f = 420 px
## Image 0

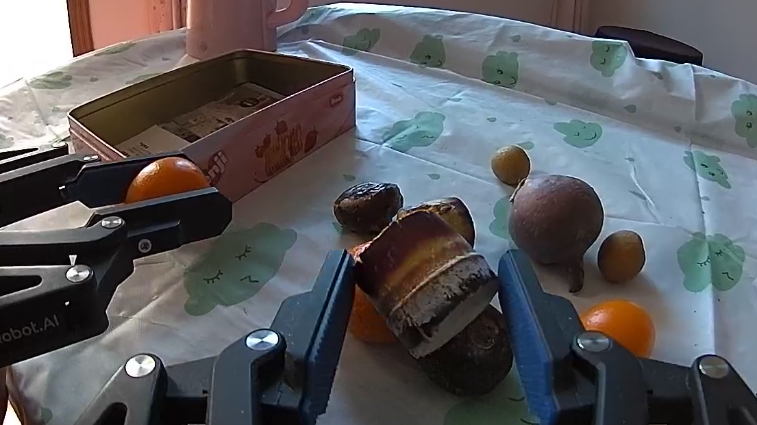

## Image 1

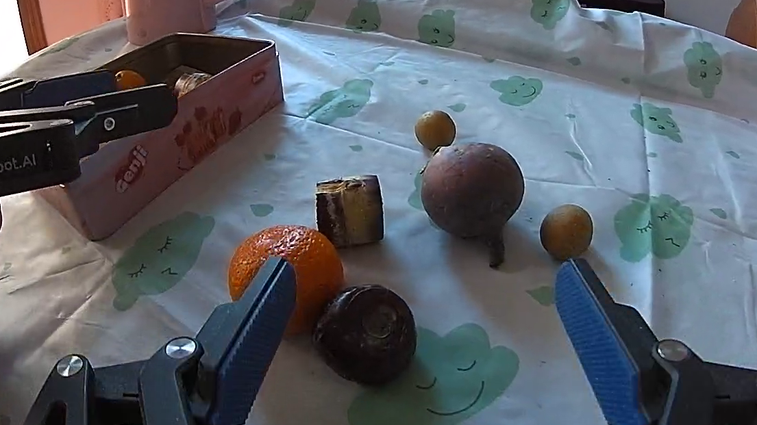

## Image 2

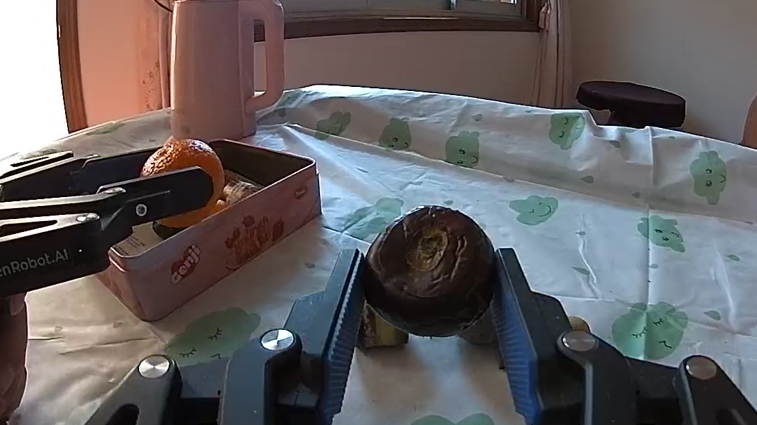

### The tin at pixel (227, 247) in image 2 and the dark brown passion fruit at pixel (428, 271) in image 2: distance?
8.7 inches.

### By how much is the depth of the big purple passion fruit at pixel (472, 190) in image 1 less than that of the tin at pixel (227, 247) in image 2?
3.5 inches.

